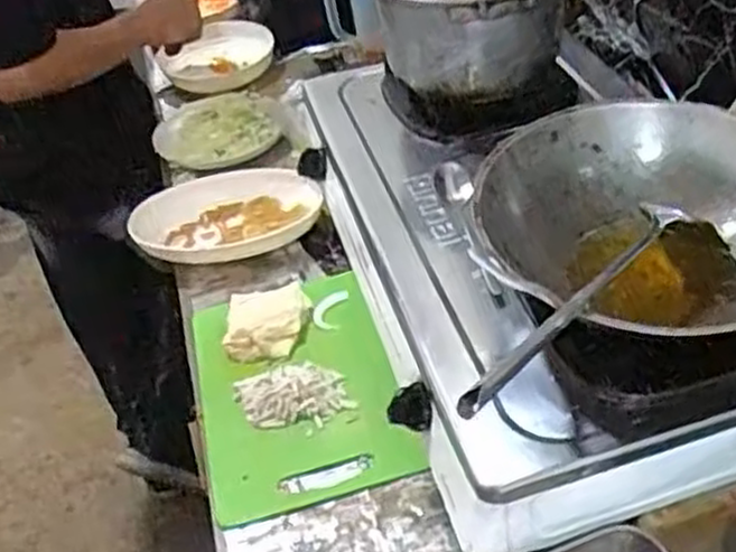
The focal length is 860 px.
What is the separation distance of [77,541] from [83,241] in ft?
2.372

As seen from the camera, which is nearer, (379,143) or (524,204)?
(524,204)

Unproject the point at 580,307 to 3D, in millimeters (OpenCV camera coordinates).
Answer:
(148, 22, 588)

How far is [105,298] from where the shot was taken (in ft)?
5.299

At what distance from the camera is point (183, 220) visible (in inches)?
45.61

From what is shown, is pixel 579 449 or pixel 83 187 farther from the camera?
pixel 83 187

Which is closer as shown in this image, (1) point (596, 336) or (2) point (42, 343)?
(1) point (596, 336)

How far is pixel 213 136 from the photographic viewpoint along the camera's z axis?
4.213 ft

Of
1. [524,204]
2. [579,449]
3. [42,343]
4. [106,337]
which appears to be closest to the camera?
[579,449]

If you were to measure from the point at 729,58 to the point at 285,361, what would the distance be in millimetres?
566

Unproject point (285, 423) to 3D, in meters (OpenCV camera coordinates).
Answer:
(-0.079, 0.143, 0.849)

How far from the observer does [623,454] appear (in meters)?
0.633

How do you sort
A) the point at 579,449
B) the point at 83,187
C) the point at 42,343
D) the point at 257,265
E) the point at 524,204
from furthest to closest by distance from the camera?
the point at 42,343, the point at 83,187, the point at 257,265, the point at 524,204, the point at 579,449

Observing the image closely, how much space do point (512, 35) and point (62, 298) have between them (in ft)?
3.472

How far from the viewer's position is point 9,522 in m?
1.929

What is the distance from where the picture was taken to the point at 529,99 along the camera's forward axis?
1027 mm

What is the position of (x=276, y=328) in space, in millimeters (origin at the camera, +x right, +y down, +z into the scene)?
(-98, 56, 939)

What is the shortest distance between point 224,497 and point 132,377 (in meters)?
0.969

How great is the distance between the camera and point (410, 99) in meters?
1.031

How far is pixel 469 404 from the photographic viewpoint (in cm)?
52.0

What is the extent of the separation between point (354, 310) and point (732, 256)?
42.3cm

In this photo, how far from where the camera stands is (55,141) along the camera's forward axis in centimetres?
137.9

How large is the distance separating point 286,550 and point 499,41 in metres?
0.565
